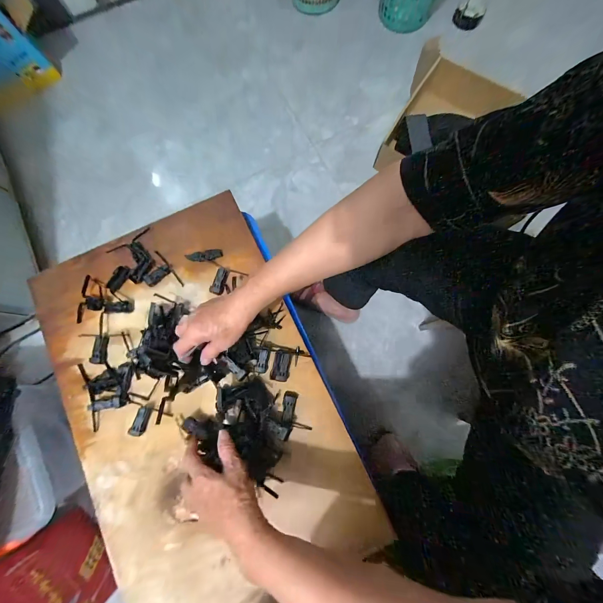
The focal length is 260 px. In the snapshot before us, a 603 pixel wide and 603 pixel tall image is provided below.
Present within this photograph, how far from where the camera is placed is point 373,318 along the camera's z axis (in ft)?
2.537

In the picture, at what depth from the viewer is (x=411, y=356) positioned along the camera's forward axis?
74.7 centimetres

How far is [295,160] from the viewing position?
91.5 cm

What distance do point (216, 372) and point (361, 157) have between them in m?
0.796

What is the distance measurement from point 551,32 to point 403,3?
0.535 meters

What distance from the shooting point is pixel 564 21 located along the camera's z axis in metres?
0.838

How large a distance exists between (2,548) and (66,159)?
3.064 feet

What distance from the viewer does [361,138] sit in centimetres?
87.0

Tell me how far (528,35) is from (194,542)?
1608 mm

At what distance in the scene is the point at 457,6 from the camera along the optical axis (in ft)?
2.766

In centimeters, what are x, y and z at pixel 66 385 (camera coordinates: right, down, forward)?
(-38.6, 13.8, 43.3)

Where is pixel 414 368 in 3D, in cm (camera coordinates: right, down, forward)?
(31.5, 18.7, 73.6)

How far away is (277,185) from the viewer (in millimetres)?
866

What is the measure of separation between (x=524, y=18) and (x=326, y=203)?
0.851 metres

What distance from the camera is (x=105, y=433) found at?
425 millimetres

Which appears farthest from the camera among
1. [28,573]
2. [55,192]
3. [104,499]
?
[55,192]

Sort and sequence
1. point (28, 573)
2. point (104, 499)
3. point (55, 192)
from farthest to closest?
point (55, 192) > point (28, 573) > point (104, 499)

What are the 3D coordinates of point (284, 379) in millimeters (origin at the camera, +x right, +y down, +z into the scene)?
(-28, 125, 423)

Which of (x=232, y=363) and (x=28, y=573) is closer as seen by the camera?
(x=232, y=363)

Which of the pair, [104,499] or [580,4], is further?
[580,4]

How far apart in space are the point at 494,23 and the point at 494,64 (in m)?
0.113

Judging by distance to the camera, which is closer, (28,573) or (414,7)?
(28,573)

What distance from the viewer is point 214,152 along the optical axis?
0.875m
